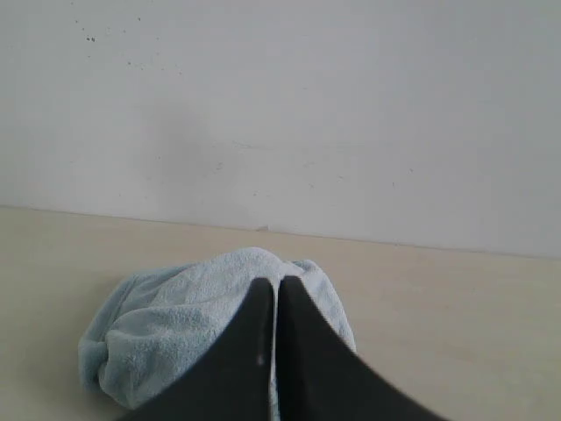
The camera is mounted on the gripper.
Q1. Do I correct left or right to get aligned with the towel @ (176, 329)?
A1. Left

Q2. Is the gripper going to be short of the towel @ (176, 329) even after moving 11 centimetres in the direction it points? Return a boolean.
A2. True

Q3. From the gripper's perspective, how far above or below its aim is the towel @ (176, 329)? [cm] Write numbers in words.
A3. Down fourteen centimetres

